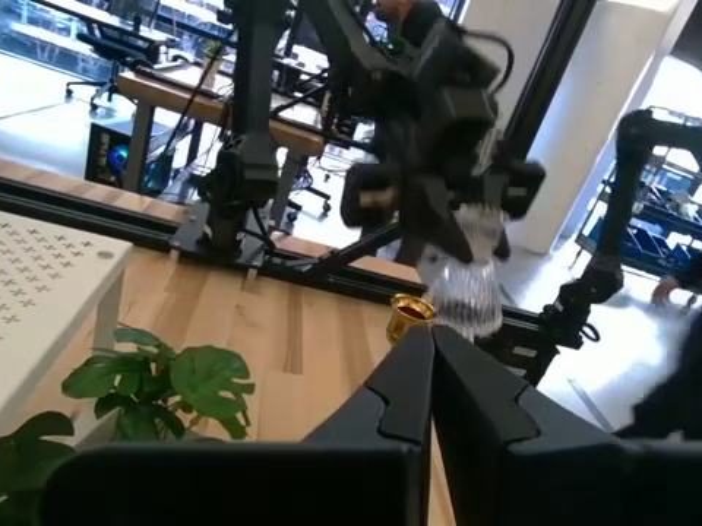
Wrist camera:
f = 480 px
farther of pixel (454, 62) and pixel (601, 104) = pixel (601, 104)
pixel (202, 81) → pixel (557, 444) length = 234.7 cm
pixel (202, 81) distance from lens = 214.6 cm
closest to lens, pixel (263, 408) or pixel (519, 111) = pixel (263, 408)
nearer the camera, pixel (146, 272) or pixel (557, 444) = pixel (557, 444)
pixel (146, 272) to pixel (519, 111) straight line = 55.8 cm
